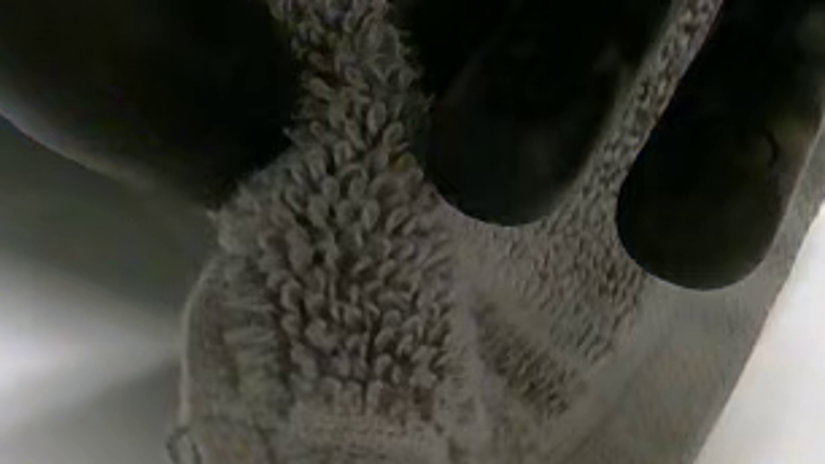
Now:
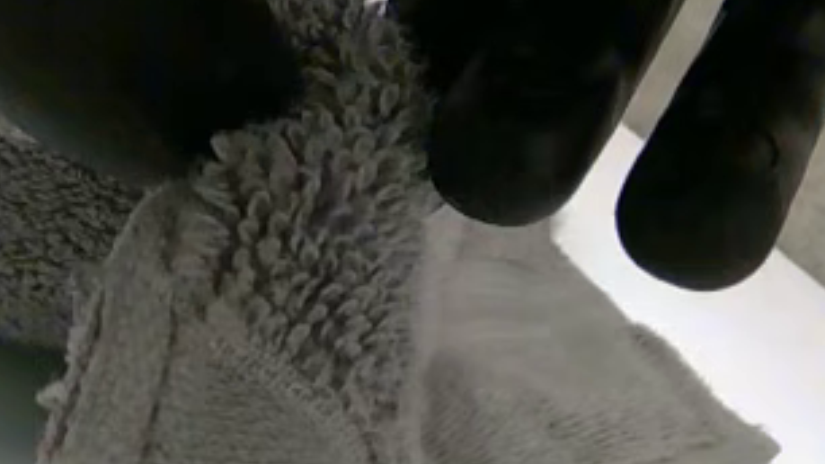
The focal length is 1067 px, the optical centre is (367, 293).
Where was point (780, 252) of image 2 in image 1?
out of view
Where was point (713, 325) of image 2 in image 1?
out of view
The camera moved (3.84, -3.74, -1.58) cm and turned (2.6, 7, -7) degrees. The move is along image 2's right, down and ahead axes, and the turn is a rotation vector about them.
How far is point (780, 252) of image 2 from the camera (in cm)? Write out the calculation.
In image 1: out of view, so can't triangulate
Depth ≈ 62.0 cm
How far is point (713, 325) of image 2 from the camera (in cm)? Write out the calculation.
In image 1: out of view, so can't triangulate
Depth ≈ 48.1 cm
